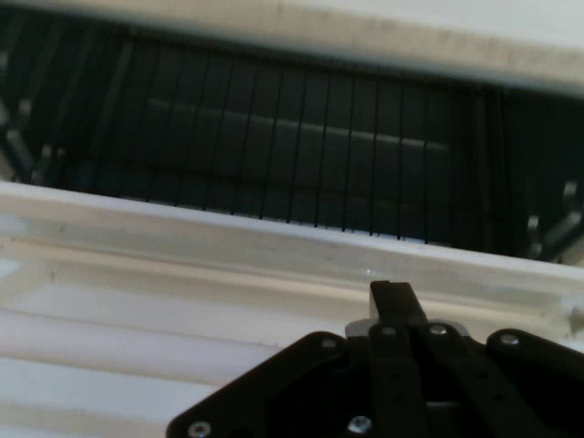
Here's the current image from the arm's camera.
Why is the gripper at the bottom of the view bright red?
The gripper isn't red; it's black.
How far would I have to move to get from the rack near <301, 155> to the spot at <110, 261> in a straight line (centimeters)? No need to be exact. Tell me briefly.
The spot at <110, 261> lies at a distance from the rack near <301, 155> of about 21cm.
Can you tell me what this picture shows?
A black robot gripper is in front of a pale, white-framed appliance or cabinet with a dark interior that has thin wires running across it.
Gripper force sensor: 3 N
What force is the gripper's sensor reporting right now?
The gripper force sensor reads 3 N.
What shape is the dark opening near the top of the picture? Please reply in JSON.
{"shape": "rectangular"}
